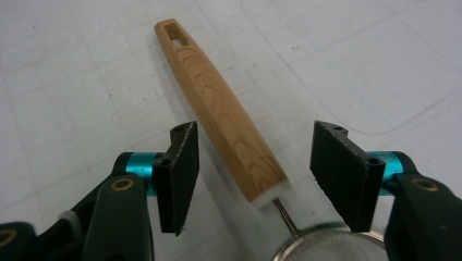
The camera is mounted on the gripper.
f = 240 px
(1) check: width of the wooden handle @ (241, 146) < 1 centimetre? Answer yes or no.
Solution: No.
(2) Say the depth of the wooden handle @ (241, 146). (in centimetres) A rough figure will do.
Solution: 11
